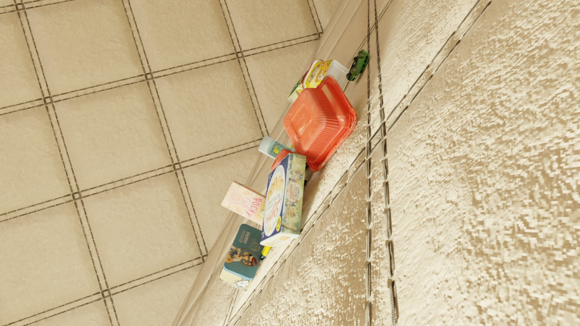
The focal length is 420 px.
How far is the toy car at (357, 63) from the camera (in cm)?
109.6
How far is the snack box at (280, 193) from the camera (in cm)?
95.8
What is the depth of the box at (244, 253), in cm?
111.2
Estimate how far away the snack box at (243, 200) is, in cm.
129.2
